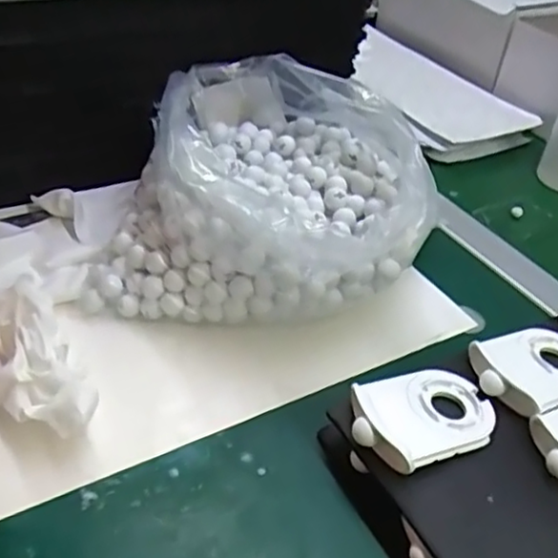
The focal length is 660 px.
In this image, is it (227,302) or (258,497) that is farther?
(227,302)

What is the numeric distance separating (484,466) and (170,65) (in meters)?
0.391

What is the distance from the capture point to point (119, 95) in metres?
0.556

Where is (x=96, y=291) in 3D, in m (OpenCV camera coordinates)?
(-0.125, 0.009, 0.452)

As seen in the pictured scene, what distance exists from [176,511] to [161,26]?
0.356m

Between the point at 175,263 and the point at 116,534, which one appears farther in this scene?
the point at 175,263

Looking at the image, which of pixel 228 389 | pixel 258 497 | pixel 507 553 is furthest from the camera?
pixel 228 389

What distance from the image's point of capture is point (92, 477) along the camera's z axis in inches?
14.27

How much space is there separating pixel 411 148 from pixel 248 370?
17.8cm

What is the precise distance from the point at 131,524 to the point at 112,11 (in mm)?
350

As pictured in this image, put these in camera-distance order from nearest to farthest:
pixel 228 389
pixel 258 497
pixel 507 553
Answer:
pixel 507 553 < pixel 258 497 < pixel 228 389

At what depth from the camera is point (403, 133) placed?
431mm

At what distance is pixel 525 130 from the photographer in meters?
0.749

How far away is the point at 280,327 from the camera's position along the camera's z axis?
459mm

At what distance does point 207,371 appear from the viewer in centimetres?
42.7

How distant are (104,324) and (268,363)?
4.64 inches

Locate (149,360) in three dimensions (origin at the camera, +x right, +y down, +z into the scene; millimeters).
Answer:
(-83, 52, 423)

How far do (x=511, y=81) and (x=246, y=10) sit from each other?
43.0 centimetres

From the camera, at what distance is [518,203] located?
651mm

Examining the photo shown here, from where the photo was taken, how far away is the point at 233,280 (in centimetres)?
43.6

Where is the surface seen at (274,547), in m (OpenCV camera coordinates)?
(-0.003, 0.139, 0.342)

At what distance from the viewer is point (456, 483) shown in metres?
0.353

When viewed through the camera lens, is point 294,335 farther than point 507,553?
Yes
